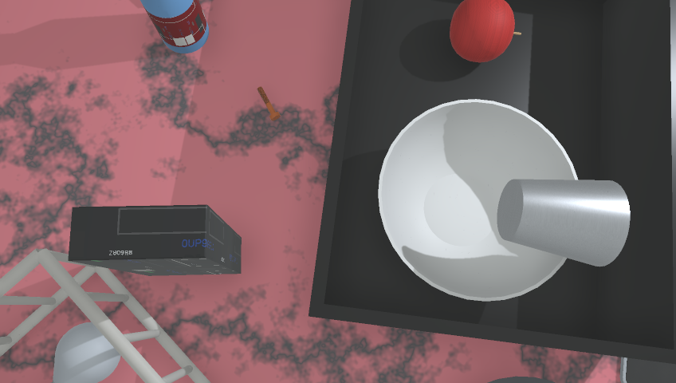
nearer item, the bolt at <269, 105> vs the box at <155, 240>: The box
the bowl at <461, 195> farther than the cup at <566, 218> by: 14.2 cm
measured depth of the point at <286, 373>: 51.5 cm
camera range to the point at <424, 368>: 52.1 cm
camera range to the point at <636, 16>: 53.8 cm
est. distance the bowl at <461, 195> to the bolt at <269, 105>: 22.4 cm
camera depth of the point at <56, 84>: 56.6 cm
